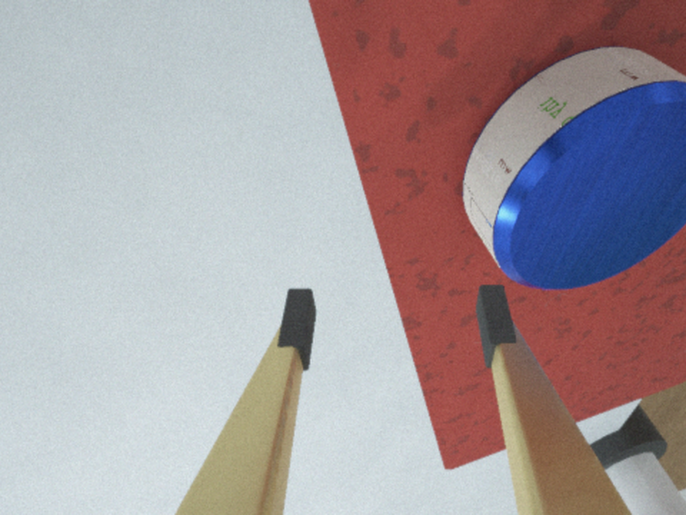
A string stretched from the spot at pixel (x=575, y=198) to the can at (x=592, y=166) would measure 0.012 m.
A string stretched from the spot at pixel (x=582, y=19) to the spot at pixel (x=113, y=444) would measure 0.269 m.
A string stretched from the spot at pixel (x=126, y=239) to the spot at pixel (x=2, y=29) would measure 0.066 m.
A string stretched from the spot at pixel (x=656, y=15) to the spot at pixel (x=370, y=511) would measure 0.396 m.
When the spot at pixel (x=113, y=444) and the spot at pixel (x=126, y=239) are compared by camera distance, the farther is the spot at pixel (x=113, y=444).
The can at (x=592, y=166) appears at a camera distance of 0.137 m.
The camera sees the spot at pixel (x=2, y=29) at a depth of 0.118 m.
